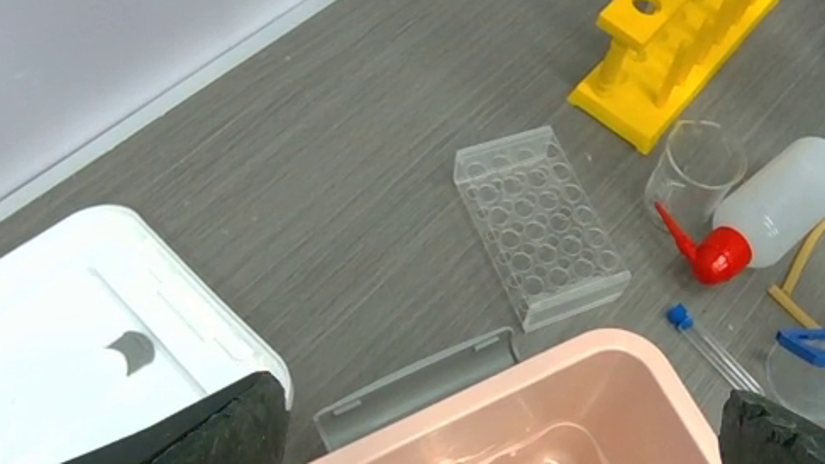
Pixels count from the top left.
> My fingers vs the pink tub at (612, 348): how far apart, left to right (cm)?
right by 4.9 centimetres
